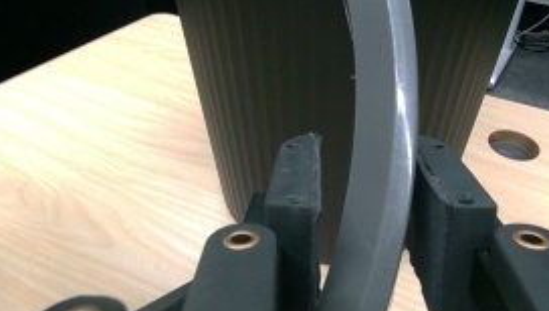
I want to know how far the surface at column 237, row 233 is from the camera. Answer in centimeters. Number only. 7.3
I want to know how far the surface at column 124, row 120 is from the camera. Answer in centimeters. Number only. 47.4
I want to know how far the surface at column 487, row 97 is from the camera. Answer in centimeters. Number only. 47.9
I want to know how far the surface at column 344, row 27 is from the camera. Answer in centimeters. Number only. 19.1
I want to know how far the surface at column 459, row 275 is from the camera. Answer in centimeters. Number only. 7.4
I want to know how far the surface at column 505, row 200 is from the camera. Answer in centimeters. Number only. 35.7
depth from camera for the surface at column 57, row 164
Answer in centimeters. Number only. 42.4
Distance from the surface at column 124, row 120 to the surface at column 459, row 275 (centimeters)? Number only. 44.5
